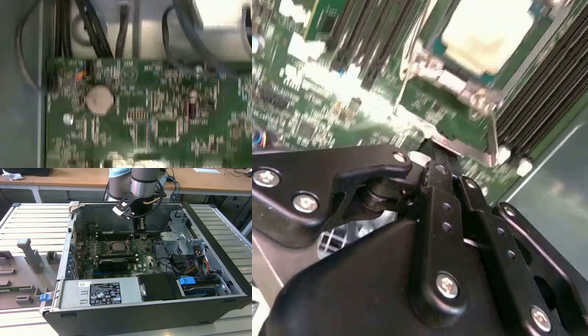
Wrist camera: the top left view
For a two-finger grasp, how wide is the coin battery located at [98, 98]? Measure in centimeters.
2.0 centimeters.
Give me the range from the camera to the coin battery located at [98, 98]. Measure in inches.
8.0 inches.
